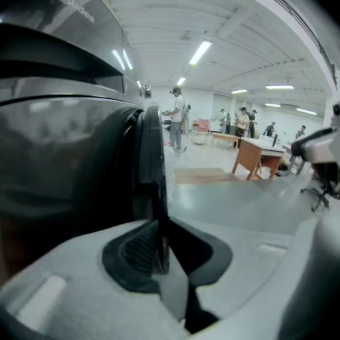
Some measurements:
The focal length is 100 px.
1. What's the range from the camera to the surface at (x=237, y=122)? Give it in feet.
Estimated at 9.6 feet.
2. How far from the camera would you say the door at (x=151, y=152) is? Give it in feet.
I'd say 0.4 feet.
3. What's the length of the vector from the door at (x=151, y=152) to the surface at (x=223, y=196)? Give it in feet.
My estimate is 3.3 feet.
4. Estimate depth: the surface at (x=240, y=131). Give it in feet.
Close to 9.7 feet.
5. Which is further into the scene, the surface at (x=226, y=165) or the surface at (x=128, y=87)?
I'd go with the surface at (x=226, y=165).
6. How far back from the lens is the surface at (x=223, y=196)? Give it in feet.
3.0 feet from the camera.
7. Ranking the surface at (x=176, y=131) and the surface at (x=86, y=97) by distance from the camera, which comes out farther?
I'd go with the surface at (x=176, y=131).
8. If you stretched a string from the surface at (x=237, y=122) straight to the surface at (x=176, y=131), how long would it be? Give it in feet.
~7.5 feet
